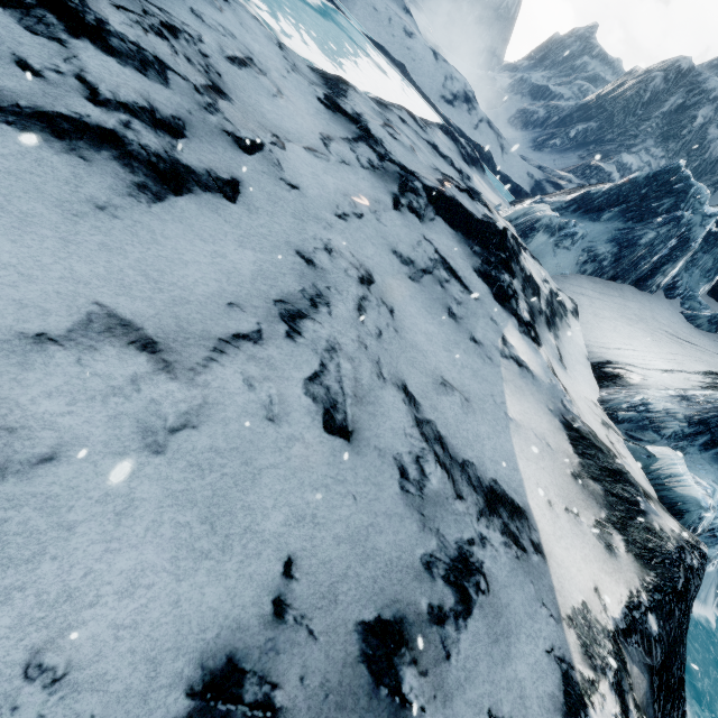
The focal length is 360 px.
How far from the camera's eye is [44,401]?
264 cm

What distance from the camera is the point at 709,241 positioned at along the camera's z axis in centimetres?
2008

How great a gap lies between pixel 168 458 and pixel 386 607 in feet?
7.60

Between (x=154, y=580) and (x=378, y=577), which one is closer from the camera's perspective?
(x=154, y=580)

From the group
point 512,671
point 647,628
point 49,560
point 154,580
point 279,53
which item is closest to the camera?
point 49,560

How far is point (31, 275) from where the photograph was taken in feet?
10.4

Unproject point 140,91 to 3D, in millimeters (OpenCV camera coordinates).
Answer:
(-3044, -3732, 5008)

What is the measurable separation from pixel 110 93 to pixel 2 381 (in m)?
4.19

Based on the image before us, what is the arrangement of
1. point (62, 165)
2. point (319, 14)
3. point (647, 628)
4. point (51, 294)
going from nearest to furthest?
point (51, 294)
point (62, 165)
point (647, 628)
point (319, 14)

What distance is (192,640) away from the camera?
2.46m

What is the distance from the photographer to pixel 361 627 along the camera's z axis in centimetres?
302

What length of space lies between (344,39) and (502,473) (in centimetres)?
2810

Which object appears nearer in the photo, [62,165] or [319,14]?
[62,165]

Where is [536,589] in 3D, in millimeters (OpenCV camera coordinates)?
(2159, 2800, 4359)

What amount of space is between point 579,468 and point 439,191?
8.39 metres

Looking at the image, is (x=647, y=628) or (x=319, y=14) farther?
(x=319, y=14)

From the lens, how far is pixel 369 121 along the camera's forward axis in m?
11.3

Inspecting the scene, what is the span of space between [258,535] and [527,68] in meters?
103

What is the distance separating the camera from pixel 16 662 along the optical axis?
199 cm

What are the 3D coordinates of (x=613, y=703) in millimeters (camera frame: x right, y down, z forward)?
(2701, 3667, 3816)

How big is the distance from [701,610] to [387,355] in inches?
419

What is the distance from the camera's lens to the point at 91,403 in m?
2.81

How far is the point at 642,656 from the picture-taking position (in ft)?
16.6
